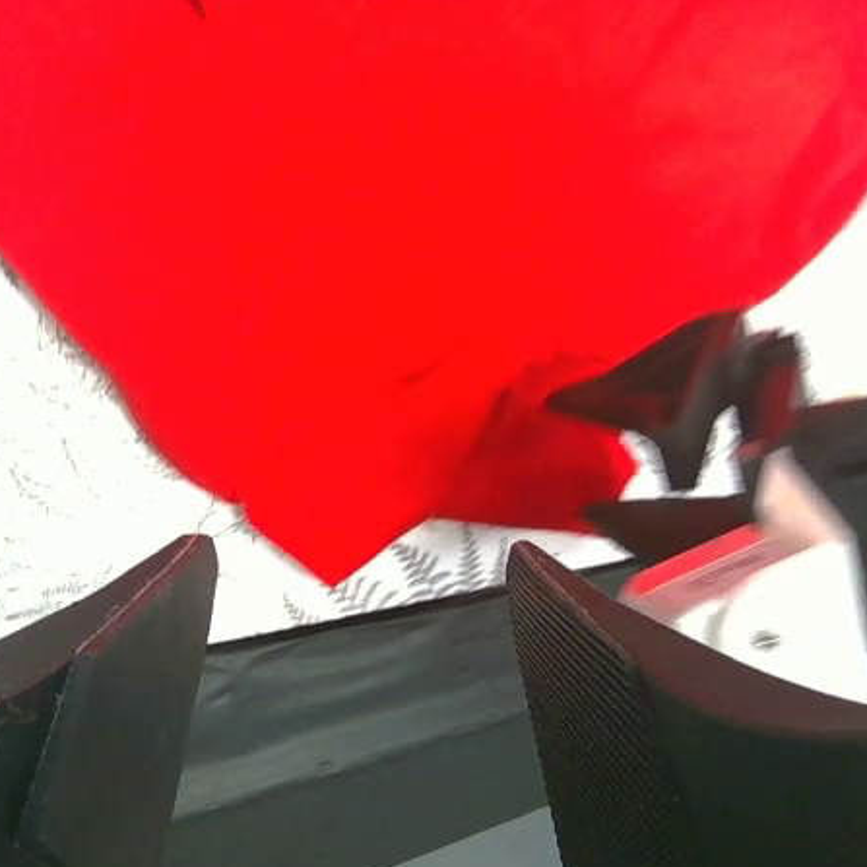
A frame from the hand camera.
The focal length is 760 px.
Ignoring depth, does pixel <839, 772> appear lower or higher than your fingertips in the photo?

Lower.

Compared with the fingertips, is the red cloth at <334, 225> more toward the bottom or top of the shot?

Top.

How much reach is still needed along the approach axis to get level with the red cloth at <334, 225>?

Roughly 172 millimeters.

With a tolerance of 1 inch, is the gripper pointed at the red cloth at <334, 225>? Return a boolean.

False

